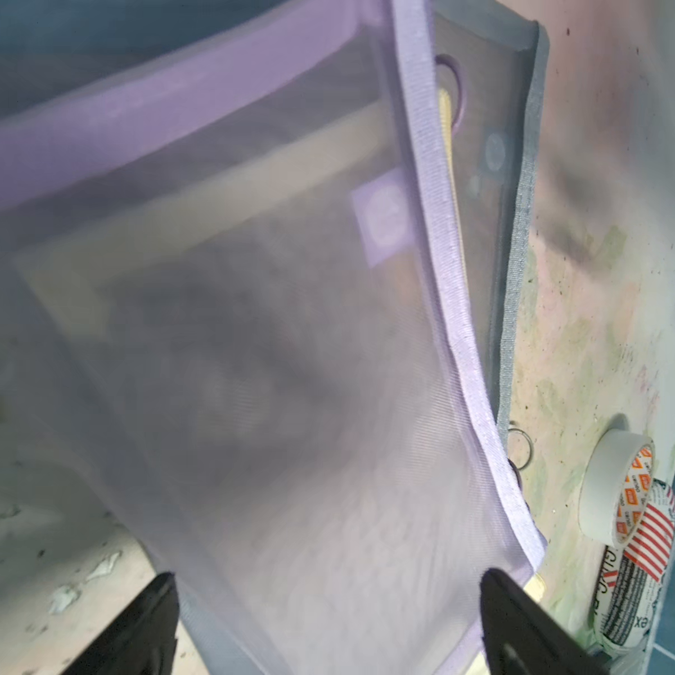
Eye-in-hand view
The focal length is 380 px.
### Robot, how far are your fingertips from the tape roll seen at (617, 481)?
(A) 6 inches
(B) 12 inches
(B) 12 inches

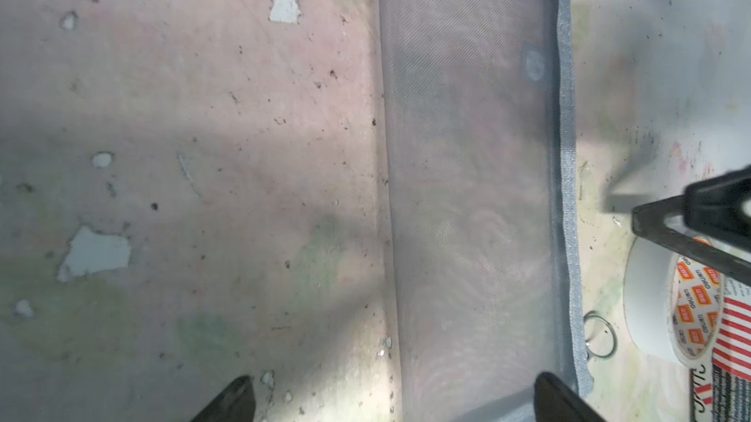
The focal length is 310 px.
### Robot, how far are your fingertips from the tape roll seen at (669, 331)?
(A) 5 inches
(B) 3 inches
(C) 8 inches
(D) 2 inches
(C) 8 inches

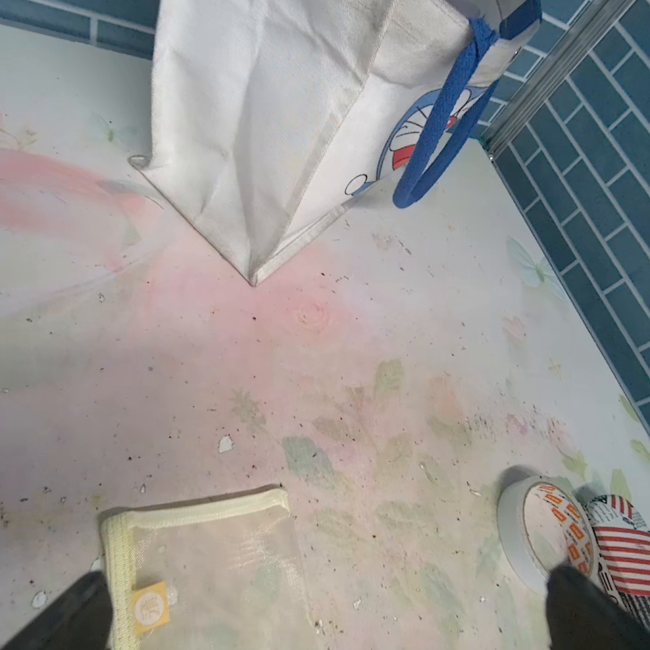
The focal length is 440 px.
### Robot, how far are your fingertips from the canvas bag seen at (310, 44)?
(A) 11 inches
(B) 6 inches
(A) 11 inches

